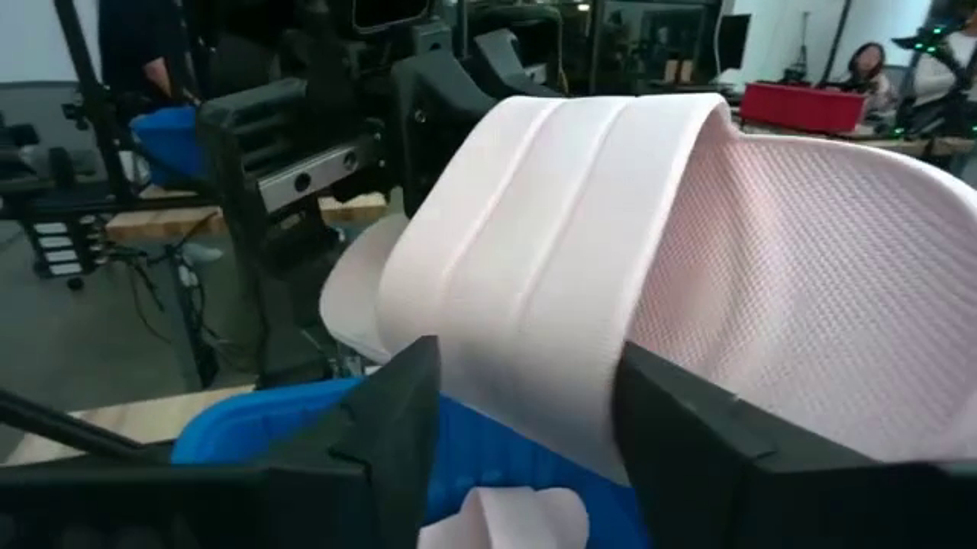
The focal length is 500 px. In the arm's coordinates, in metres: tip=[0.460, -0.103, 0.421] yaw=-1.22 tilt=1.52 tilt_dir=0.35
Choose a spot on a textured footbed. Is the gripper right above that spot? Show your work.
Textured footbed: pixel (826, 261)
Where the gripper would land: (533, 356)
Error right in the image ≈ 0.071 m
Error up in the image ≈ 0.017 m
Image right, in the arm's axes = (cos(yaw), sin(yaw)) = (cos(-1.22), sin(-1.22)) = (0.344, -0.939)
Image up, in the arm's axes = (-sin(yaw), cos(yaw)) = (0.939, 0.344)
Move = error right × image right + error up × image up = 0.071 × (0.344, -0.939) + 0.017 × (0.939, 0.344) = (0.040, -0.061) m
New position = tip + move = (0.460, -0.103) + (0.040, -0.061) = (0.500, -0.164) m
Distance to move = √(0.040² + (-0.061)²) = 0.073 m
Lined up (within 0.02 m)? 0.073 ≥ 0.02, so no
